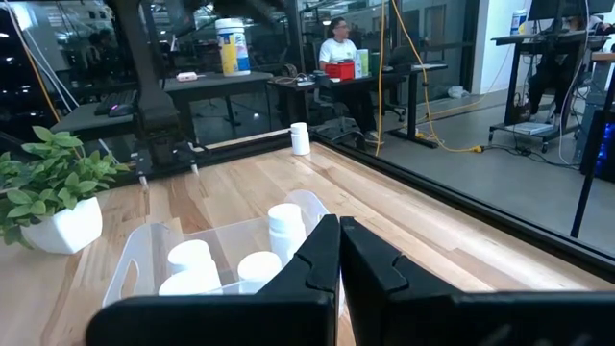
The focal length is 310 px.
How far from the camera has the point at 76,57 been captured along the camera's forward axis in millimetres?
2875

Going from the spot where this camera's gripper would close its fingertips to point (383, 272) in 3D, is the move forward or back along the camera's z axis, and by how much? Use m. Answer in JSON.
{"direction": "back", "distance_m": 0.044}

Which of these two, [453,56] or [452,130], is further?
[453,56]

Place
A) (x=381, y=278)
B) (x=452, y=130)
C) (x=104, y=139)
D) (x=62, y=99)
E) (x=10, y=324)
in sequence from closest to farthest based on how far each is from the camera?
(x=381, y=278) → (x=10, y=324) → (x=104, y=139) → (x=62, y=99) → (x=452, y=130)

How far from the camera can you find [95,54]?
292.8cm

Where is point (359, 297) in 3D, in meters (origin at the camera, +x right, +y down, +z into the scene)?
(0.011, 0.030, 0.077)

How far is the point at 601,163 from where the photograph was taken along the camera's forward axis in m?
2.320

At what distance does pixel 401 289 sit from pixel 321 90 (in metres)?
2.809

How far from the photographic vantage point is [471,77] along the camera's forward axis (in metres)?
4.451

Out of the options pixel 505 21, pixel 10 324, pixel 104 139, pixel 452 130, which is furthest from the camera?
pixel 505 21

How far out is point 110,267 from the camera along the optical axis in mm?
400

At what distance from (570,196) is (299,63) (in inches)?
103.21

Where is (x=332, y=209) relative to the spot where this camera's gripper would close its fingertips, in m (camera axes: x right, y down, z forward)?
(0.020, 0.036, 0.382)

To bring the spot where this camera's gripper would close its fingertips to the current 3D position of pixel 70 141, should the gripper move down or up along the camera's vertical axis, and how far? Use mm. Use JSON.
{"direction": "up", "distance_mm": 60}

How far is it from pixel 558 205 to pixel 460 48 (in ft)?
10.025

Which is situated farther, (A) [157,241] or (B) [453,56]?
(B) [453,56]

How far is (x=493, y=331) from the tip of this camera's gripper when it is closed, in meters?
0.074

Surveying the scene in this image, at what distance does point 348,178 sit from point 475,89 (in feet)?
15.229

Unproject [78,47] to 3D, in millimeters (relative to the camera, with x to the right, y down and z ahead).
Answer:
(-2188, -1178, 2864)

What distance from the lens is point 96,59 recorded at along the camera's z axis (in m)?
2.942

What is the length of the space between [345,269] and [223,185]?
22.28 inches

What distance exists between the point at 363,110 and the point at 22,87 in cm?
306.5

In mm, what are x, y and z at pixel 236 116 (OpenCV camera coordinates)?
(-765, -575, 3114)

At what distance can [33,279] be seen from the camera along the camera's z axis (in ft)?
1.289

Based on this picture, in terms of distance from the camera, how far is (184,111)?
1142mm

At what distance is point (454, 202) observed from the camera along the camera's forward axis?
465 millimetres
